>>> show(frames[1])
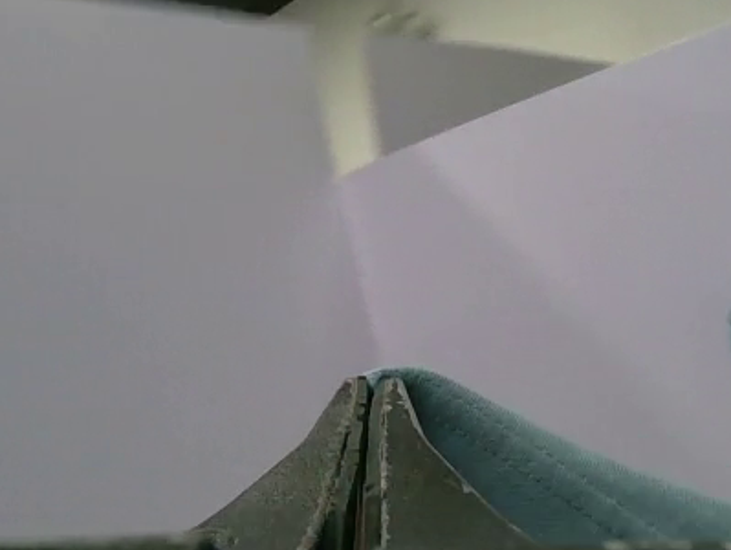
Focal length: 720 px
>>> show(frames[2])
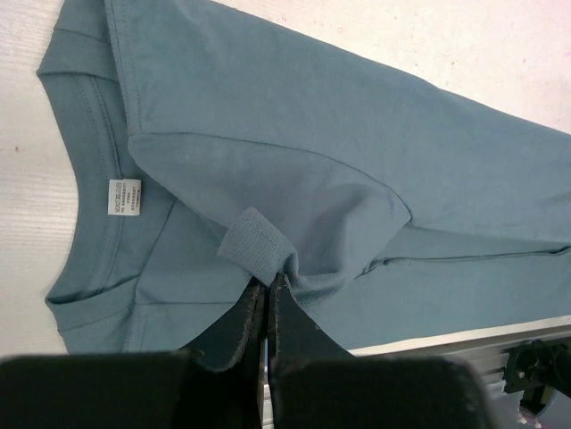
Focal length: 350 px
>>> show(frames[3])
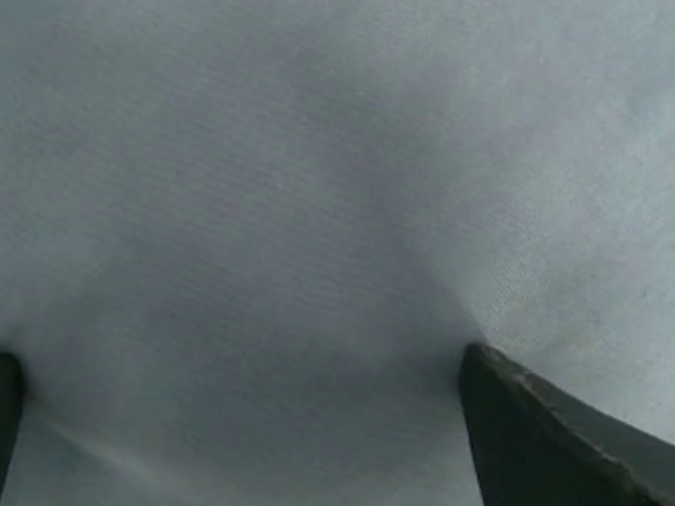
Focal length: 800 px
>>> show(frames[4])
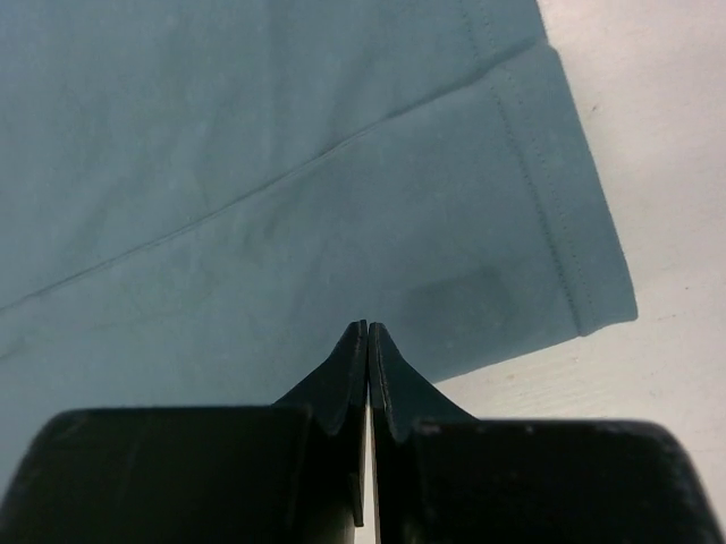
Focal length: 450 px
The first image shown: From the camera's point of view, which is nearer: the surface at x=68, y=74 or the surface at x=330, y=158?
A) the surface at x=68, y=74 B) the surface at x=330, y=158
A)
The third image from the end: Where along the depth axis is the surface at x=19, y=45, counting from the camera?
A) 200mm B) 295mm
A)
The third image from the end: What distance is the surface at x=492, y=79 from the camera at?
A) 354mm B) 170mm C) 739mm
A)
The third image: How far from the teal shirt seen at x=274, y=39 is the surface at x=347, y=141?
22mm.
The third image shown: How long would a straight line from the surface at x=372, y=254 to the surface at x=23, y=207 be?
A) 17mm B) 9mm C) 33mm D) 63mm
D)
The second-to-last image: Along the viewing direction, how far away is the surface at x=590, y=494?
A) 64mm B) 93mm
B)
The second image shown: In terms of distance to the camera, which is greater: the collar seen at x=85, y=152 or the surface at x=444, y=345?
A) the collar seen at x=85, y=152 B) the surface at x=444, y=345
B)
